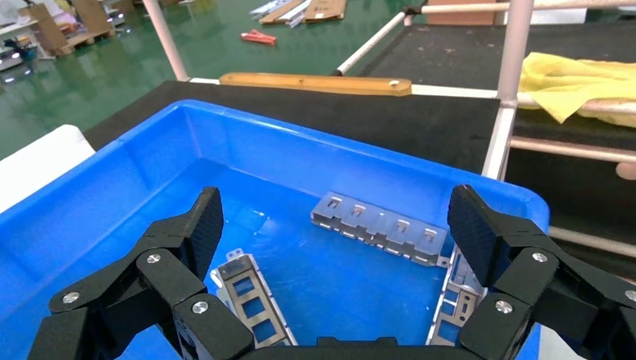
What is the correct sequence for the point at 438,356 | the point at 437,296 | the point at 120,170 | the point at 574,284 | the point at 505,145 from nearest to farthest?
the point at 438,356
the point at 574,284
the point at 437,296
the point at 120,170
the point at 505,145

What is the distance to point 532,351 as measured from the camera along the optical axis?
18.2 cm

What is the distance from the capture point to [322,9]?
5.014m

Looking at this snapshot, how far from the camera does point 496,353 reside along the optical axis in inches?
2.89

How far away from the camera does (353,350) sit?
0.238 feet

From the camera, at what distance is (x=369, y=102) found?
1.779 feet

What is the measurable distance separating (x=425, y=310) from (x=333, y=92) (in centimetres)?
41.4

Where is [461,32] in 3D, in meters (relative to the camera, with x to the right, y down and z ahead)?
(0.531, -0.547, 1.316)

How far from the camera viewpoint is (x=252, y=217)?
34.7cm

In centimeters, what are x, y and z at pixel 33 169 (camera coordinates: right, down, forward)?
(-33.5, -1.3, 41.1)

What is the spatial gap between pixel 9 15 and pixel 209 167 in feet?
19.330

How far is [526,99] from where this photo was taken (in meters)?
0.778

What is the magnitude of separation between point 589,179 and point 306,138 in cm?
114.3

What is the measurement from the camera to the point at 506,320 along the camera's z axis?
0.082 m

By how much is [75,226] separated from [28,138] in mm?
3858

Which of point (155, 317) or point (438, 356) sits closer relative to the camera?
point (438, 356)

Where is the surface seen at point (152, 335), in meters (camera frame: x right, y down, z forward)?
(-0.124, 0.117, 0.264)

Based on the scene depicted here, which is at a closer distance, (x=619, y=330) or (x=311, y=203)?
(x=619, y=330)

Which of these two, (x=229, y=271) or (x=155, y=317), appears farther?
(x=229, y=271)

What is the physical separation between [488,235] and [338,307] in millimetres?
173

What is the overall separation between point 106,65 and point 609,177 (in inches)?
198.15

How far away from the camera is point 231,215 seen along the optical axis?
35.1 cm

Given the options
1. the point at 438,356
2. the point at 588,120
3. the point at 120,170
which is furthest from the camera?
the point at 588,120
